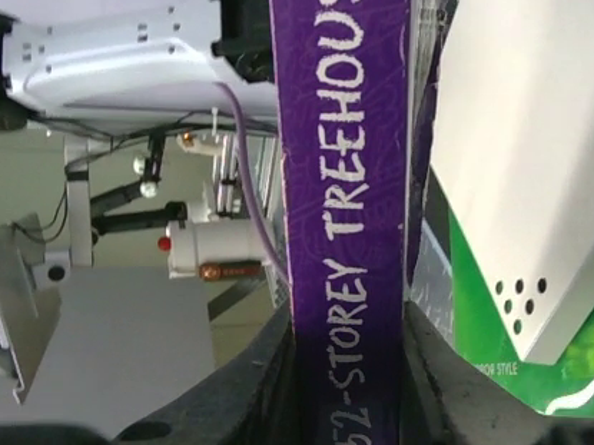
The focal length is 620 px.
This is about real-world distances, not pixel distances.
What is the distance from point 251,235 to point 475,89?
2.166ft

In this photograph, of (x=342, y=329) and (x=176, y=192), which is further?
(x=176, y=192)

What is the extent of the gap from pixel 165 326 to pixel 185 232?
1.81m

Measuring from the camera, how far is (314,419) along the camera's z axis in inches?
2.86

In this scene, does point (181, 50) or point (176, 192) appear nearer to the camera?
point (181, 50)

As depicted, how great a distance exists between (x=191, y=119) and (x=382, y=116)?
2.719 ft

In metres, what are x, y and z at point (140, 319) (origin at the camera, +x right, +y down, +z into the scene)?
(-0.657, 0.417, 2.710)

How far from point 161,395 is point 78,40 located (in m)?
2.06

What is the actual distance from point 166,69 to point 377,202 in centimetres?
46.1

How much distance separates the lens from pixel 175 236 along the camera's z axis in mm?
976

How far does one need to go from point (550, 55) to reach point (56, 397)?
93.50 inches

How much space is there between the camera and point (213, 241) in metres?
0.98

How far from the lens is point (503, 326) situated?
14.09 inches

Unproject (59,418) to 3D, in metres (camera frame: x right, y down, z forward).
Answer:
(-0.837, 0.698, 2.271)

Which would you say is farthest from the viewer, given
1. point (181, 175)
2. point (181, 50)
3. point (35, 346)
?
point (181, 175)

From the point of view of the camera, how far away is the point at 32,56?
538 mm

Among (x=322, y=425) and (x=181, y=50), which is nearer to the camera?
(x=322, y=425)

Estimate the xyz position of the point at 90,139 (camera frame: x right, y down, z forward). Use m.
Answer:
(-0.283, -0.115, 0.889)

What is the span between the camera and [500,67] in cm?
36.5

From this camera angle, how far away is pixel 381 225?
0.10 metres

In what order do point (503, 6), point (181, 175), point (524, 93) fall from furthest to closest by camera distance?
point (181, 175) → point (503, 6) → point (524, 93)

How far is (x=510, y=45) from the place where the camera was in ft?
1.16

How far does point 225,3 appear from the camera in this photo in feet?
1.64
